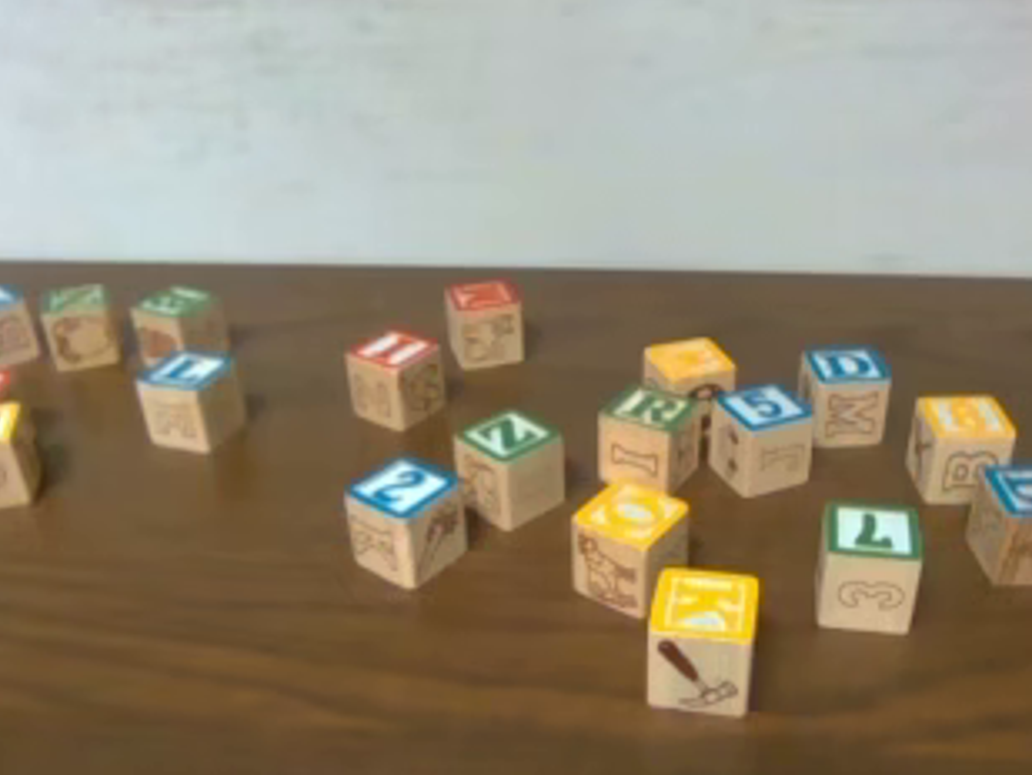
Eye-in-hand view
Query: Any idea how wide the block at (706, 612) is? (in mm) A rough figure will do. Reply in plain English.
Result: Maybe 31 mm.
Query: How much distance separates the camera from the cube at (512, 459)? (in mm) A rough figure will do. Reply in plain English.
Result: Looks like 388 mm.
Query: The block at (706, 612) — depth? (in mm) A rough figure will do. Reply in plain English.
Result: It's roughly 317 mm from the lens.
